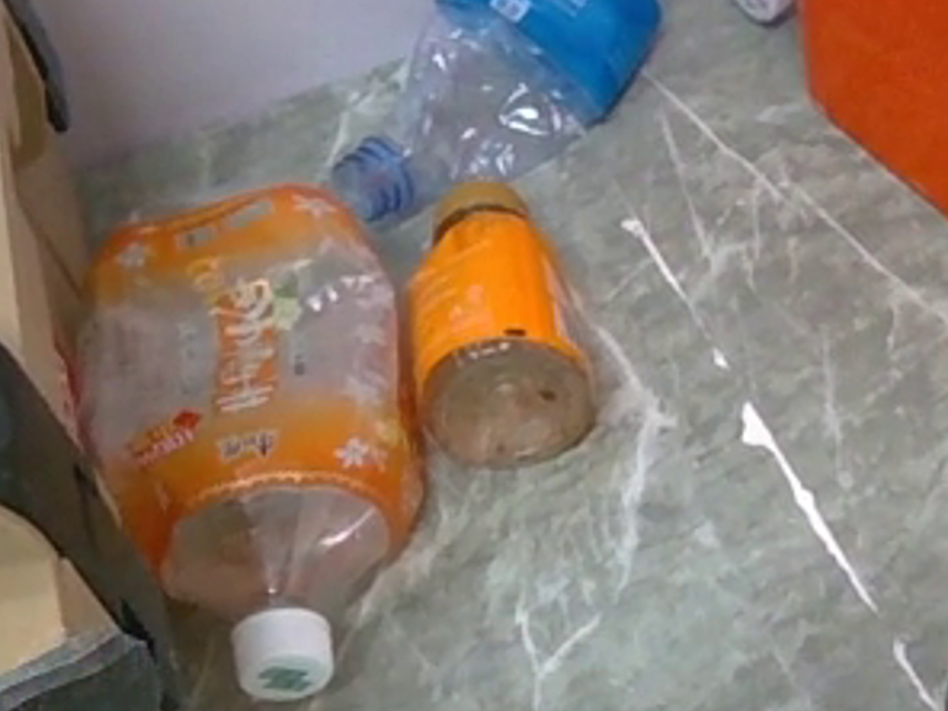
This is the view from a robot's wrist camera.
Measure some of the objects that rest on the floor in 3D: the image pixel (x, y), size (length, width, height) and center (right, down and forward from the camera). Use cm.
1. small orange bottle: [501, 376], [9.8, 5.8, 6.1], [1.3, -1.2, 52.2] cm

